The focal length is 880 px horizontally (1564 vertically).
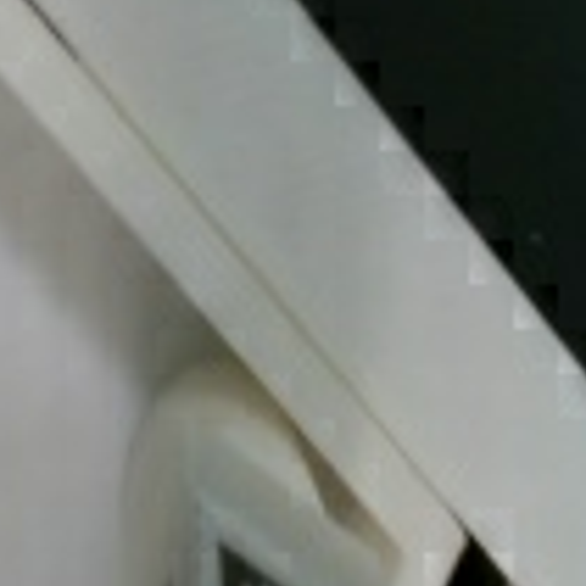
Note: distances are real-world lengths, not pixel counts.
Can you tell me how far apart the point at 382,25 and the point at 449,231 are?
33 millimetres

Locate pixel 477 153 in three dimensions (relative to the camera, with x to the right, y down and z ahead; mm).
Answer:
(32, -14, 161)

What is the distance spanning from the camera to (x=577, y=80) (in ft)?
0.536

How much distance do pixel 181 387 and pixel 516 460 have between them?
54 millimetres

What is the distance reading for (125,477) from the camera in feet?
0.504

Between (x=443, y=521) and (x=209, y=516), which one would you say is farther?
(x=443, y=521)

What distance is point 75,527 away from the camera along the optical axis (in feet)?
0.506

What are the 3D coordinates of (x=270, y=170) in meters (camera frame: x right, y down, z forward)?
(-0.003, -0.010, 0.127)

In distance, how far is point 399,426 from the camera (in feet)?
0.438

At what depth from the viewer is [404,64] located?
158mm

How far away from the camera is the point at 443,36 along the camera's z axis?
0.520 feet

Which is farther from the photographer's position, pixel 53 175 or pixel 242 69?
pixel 53 175

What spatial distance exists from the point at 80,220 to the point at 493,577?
0.085 meters

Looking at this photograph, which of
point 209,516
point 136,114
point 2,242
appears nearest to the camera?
point 209,516

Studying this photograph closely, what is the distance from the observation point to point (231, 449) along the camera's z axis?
121mm

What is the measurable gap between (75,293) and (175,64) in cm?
3.9

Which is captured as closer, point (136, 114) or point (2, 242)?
point (136, 114)

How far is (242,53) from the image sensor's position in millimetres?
125

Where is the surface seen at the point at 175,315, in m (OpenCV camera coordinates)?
(-0.021, 0.002, 0.154)

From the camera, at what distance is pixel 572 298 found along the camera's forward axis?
167 millimetres

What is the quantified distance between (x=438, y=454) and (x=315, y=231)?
0.027 metres

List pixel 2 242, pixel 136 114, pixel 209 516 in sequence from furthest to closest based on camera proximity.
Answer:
pixel 2 242 → pixel 136 114 → pixel 209 516

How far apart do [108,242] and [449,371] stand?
0.192ft
